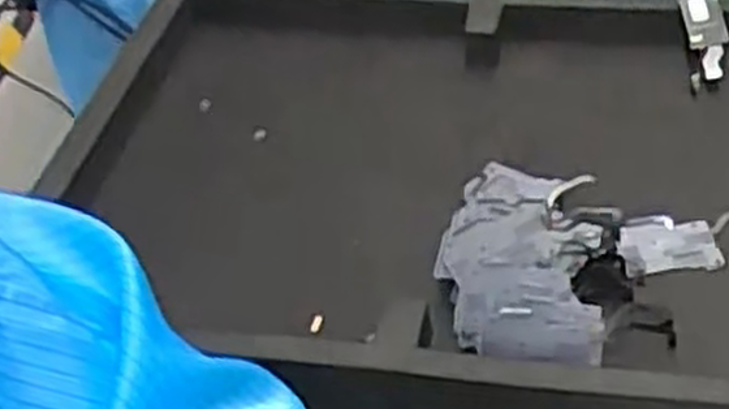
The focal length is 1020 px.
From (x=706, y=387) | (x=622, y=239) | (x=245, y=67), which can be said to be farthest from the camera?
(x=245, y=67)

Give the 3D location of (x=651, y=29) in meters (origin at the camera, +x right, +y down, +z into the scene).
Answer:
(0.172, -0.105, 0.600)

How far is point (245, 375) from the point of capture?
35.8cm

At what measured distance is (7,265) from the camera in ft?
1.027

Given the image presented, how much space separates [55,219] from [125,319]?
0.173 feet

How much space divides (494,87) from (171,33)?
200 mm

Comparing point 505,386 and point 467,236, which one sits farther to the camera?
point 467,236

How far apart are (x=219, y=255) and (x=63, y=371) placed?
0.777 feet

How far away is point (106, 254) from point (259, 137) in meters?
0.254

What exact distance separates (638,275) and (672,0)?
201 millimetres

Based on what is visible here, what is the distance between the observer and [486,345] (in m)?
0.457

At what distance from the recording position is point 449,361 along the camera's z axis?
1.461 feet

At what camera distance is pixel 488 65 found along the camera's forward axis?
2.053ft

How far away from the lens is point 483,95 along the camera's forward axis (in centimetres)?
61.1

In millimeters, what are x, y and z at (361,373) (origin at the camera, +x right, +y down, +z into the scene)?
(-1, 74, 452)

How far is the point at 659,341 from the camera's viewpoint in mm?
460

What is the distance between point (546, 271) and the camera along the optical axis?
0.466 m

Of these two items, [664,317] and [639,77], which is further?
[639,77]

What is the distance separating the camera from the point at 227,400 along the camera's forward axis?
34.3 centimetres

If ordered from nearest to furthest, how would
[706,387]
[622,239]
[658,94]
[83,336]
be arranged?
[83,336]
[706,387]
[622,239]
[658,94]

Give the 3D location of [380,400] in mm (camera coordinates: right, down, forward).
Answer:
(8, 87, 460)

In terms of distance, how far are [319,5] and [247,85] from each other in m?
0.071

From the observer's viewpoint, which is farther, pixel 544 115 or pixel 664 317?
pixel 544 115
